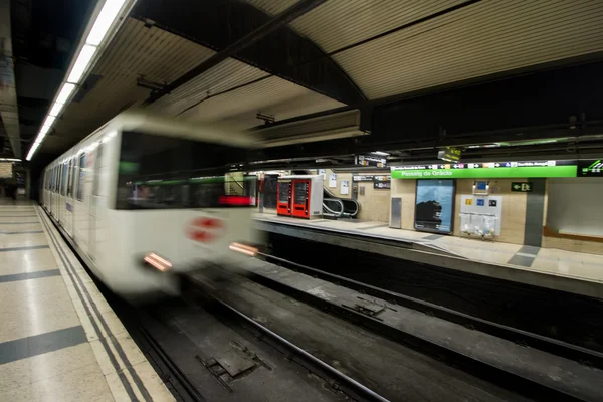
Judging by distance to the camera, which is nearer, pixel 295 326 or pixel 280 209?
pixel 295 326

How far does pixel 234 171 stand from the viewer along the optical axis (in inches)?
167

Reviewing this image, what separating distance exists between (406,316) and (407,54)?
4.46 m

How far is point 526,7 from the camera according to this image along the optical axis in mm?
2912

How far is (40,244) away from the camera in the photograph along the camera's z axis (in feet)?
21.2

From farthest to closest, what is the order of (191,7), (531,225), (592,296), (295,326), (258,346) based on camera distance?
(531,225) → (592,296) → (295,326) → (258,346) → (191,7)

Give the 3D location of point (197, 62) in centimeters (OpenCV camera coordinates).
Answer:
(-167, -221, 448)

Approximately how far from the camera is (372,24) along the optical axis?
3.46 metres

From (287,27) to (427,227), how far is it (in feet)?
32.7

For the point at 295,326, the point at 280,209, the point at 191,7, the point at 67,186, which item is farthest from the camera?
the point at 280,209

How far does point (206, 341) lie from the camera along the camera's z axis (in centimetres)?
377

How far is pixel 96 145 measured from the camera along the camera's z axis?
392cm

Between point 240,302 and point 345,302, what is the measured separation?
6.88ft

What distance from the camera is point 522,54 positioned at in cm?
358

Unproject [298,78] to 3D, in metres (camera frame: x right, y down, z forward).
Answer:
(-0.04, -1.81, 4.16)

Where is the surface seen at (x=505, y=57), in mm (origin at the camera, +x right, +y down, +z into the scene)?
(2679, -1885, 3682)

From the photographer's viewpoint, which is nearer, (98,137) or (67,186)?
(98,137)

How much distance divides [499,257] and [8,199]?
108ft

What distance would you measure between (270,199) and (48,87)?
44.4 feet

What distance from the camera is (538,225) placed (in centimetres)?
916

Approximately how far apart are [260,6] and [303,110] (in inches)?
114

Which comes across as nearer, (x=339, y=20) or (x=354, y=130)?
(x=339, y=20)

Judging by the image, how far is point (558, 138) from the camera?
380 centimetres
